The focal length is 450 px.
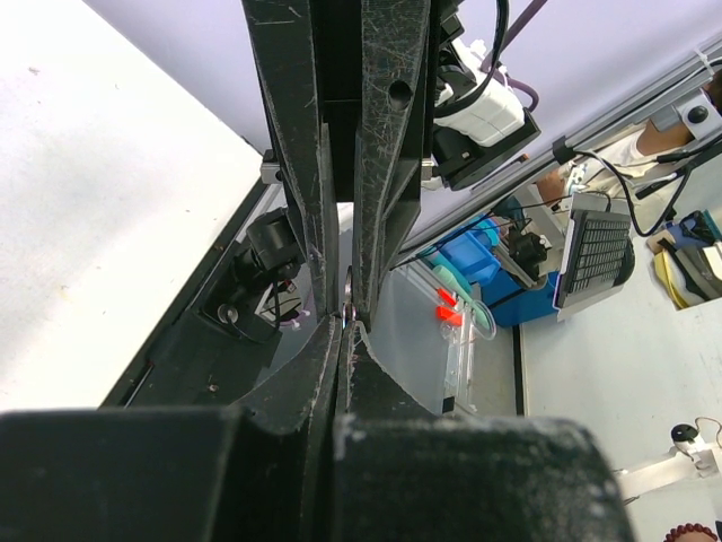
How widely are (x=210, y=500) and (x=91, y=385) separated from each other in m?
0.526

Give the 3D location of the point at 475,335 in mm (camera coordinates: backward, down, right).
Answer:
(-1041, 140, 274)

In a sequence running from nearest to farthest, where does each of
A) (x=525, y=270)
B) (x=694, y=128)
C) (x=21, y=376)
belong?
(x=21, y=376) → (x=694, y=128) → (x=525, y=270)

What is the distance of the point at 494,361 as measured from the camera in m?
2.646

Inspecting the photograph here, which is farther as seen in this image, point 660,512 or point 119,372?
point 660,512

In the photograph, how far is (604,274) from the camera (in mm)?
769

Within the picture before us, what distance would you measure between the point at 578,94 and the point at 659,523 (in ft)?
6.252

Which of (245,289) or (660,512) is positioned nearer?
(245,289)

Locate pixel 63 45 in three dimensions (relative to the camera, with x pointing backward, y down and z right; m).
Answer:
(-0.618, -0.324, -0.416)

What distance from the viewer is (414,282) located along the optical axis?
977 millimetres

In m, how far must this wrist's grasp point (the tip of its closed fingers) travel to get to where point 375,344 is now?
0.668

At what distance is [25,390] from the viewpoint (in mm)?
430

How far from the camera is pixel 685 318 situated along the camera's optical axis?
219.6cm

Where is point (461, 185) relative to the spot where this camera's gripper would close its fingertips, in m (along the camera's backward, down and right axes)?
(-0.391, -0.127, 0.131)

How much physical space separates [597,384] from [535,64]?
7.028ft

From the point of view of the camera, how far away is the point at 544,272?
1.559 meters

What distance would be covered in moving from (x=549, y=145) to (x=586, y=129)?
0.058 m

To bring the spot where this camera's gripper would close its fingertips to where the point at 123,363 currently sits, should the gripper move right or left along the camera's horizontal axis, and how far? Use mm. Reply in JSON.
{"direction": "left", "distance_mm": 263}

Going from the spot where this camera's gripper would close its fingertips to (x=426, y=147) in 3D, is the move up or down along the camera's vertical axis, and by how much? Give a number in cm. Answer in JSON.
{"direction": "up", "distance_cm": 7.3}

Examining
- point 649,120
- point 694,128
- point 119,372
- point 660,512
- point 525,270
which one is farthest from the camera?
point 660,512

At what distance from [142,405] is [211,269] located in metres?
0.211

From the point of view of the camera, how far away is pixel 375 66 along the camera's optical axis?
142 millimetres

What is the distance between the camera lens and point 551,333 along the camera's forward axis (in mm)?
2736

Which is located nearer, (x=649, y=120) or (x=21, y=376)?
(x=21, y=376)

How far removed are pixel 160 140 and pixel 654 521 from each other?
2222 millimetres

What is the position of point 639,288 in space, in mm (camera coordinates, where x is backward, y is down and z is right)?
(-2469, 70, 1576)

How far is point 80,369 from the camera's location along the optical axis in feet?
1.539
